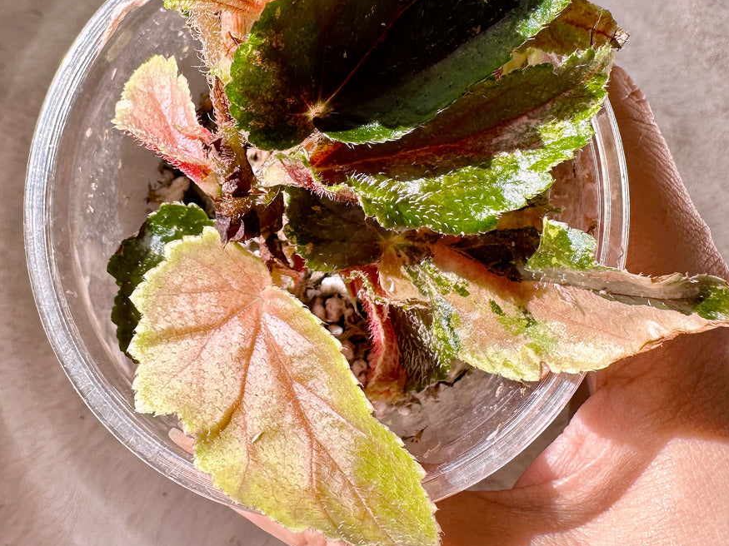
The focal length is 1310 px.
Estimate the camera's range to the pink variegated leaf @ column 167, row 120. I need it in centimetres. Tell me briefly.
Looking through the camera, the pink variegated leaf @ column 167, row 120 is about 21 cm away.

